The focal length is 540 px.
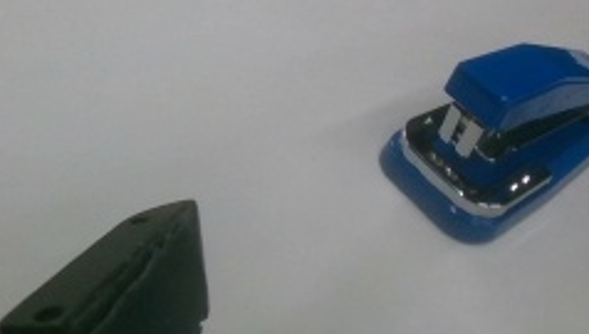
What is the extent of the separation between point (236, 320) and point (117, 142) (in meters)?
0.083

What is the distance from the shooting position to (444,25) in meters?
0.305

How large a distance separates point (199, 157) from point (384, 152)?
0.071 metres

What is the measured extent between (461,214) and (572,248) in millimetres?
52

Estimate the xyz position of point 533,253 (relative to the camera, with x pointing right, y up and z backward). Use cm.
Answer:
(9.2, -3.3, -19.4)

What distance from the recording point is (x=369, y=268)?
18.0 centimetres

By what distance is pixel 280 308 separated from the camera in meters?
0.166

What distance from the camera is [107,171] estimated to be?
196 mm

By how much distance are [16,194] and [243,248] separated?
0.239 ft

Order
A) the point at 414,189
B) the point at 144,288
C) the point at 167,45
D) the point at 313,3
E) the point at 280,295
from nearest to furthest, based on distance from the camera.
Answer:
the point at 144,288 → the point at 280,295 → the point at 414,189 → the point at 167,45 → the point at 313,3

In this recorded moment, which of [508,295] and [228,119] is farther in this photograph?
[228,119]

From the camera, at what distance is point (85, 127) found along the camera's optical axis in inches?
8.21

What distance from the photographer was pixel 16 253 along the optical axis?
6.68 inches

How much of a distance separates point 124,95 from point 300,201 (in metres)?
0.083

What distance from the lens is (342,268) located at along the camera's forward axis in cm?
17.9

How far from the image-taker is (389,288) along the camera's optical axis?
17.6 cm

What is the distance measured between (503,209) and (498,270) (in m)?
0.023

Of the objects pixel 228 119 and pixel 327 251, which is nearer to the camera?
pixel 327 251

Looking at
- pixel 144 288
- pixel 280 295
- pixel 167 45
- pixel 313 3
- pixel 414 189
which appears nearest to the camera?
pixel 144 288

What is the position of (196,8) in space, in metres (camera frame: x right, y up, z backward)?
(-0.046, 0.076, -0.274)

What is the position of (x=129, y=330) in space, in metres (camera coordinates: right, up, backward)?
(-0.021, -0.021, -0.073)

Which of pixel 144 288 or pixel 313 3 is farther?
pixel 313 3

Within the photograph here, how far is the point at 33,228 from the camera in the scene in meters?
0.176
